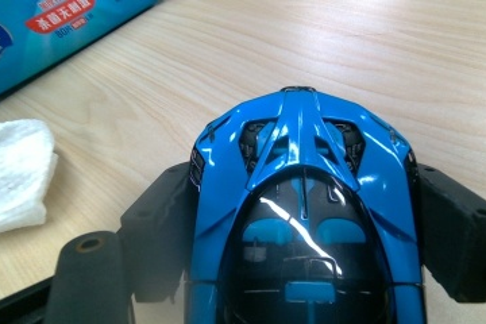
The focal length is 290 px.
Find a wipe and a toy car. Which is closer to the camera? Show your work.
Wipe: at (15, 177), depth ≈ 15.5 cm
Toy car: at (303, 203), depth ≈ 6.7 cm
Compare the depths: 6.7 < 15.5
Closer to the camera: toy car
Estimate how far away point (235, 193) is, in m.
0.070
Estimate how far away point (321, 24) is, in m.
0.232
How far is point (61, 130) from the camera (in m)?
0.207
